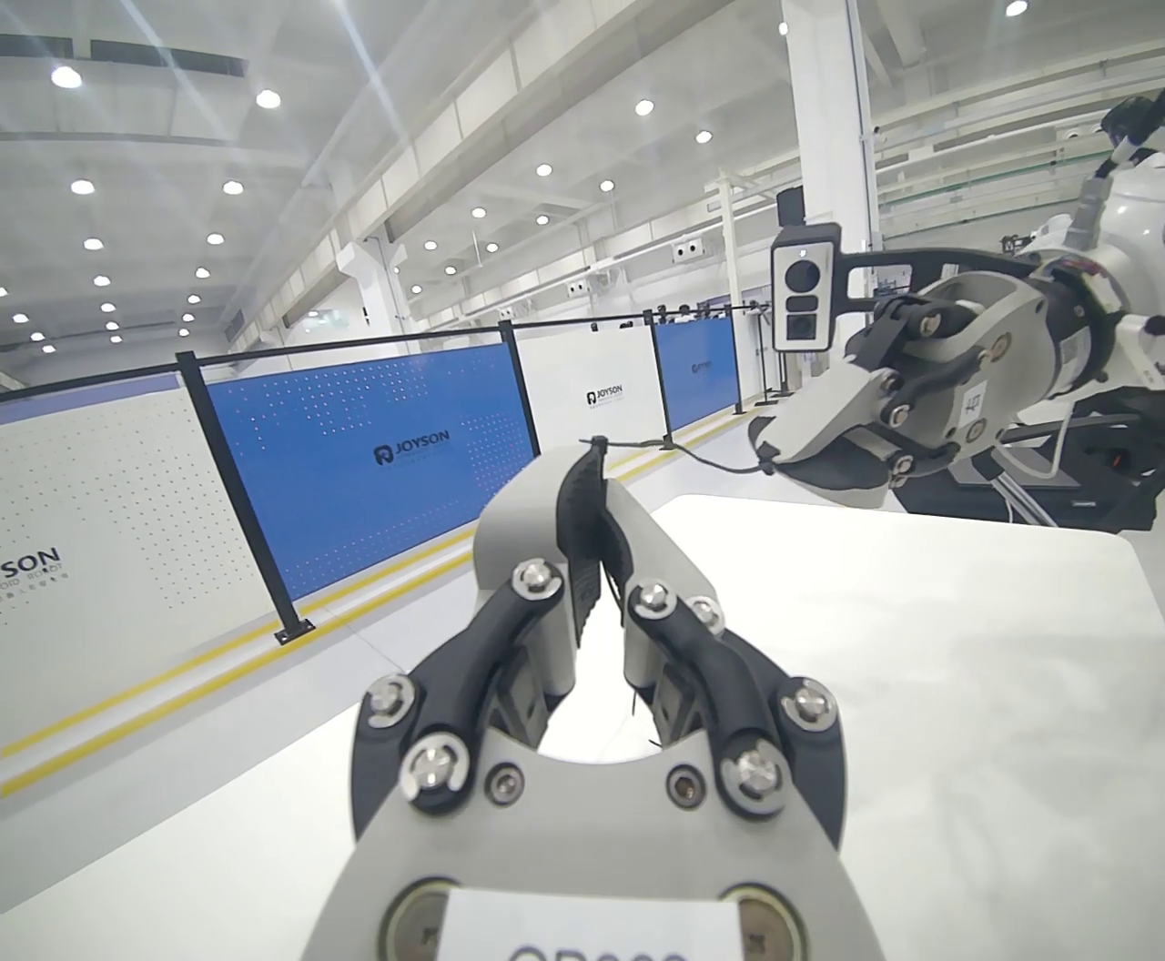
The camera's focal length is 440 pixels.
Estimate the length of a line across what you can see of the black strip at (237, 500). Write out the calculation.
Real size ≈ 118.1 cm
Opposite edges: (176, 359), (297, 637)
Size in the image = √((297 − 176)² + (637 − 359)²) = 303 px
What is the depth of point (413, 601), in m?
1.94
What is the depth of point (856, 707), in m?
0.31
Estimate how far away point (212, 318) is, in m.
5.68
